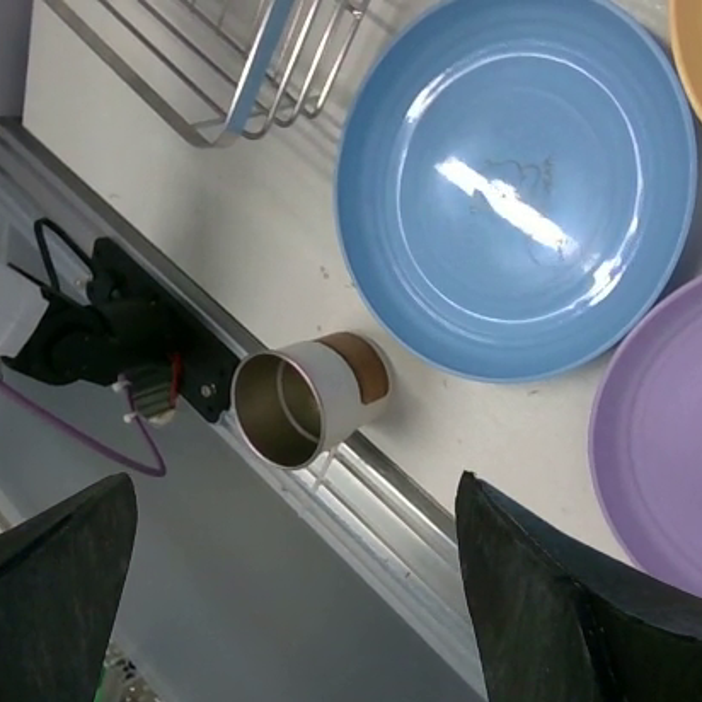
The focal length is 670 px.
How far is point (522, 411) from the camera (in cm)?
39.9
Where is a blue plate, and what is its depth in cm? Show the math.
Pixel: (517, 179)
Opposite edges: (334, 191), (696, 191)
Span in the image = 696 - 334 = 362 px
Physical span ~ 19.7 cm
Distance from the camera = focal length * physical span / span in the image = 670 * 19.7 / 362 = 36.5 cm
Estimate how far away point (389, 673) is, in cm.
53.9
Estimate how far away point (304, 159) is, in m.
0.450
